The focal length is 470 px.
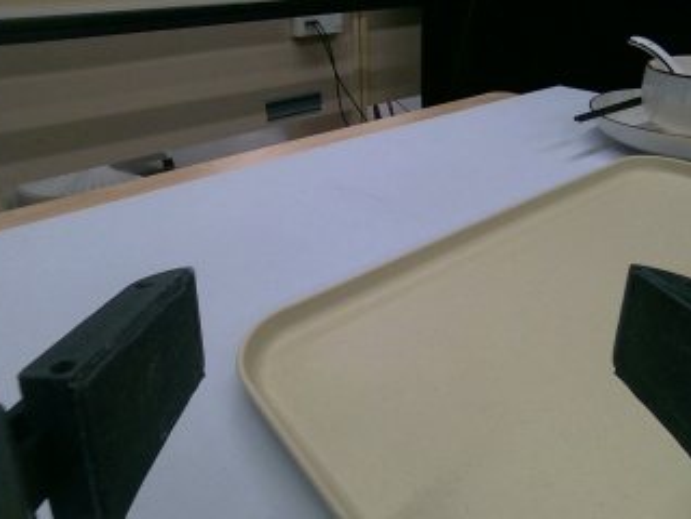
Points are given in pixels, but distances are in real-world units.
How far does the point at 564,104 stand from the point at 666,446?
0.501 metres

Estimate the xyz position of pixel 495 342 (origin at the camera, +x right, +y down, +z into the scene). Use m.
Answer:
(0.070, 0.039, 0.217)

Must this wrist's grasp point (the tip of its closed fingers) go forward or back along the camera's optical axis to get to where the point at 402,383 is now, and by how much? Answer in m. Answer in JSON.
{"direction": "forward", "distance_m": 0.086}

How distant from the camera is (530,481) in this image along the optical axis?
158mm

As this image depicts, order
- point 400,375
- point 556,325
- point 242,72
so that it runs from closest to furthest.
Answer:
1. point 400,375
2. point 556,325
3. point 242,72

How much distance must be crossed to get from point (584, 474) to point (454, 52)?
1.406m

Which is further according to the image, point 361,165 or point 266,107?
point 266,107

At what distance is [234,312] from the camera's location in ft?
0.819

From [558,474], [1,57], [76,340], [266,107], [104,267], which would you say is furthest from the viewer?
[266,107]

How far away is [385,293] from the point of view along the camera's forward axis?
0.253m

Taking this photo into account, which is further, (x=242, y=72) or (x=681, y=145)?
(x=242, y=72)

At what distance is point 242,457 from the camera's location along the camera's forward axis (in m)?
0.175

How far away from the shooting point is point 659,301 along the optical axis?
0.265ft

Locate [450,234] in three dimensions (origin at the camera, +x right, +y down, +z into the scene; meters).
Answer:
(0.063, -0.015, 0.282)

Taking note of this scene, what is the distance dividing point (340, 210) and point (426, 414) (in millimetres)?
191

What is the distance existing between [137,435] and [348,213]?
280mm

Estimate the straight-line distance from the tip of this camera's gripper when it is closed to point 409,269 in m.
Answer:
0.154

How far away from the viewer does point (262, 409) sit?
0.591ft

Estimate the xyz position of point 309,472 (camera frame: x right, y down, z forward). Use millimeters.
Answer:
(-12, 72, 158)

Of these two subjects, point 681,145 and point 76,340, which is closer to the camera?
point 76,340

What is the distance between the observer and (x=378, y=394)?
0.641 ft

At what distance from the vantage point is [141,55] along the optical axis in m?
1.204

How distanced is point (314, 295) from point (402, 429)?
0.084m

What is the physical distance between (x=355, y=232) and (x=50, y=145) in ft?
3.880

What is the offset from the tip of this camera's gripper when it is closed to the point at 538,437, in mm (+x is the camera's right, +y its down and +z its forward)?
(60, 59, 60)

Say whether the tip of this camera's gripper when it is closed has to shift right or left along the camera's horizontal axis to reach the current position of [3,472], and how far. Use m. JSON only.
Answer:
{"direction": "left", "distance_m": 0.048}

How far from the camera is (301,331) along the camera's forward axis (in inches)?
9.07
